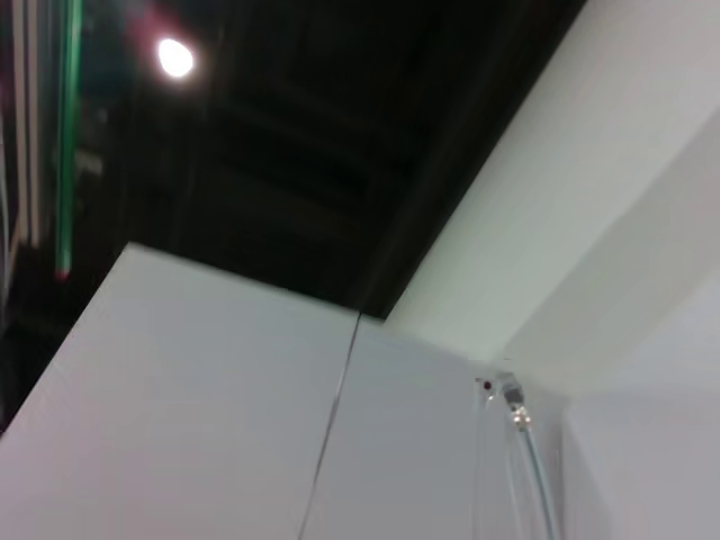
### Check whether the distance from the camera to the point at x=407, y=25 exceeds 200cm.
Yep

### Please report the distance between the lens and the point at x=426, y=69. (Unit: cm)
322.0cm

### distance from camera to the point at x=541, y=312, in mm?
1516mm

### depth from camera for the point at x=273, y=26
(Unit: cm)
332.2cm

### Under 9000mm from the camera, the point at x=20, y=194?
Yep

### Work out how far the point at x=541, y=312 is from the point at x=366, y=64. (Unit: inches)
83.9in

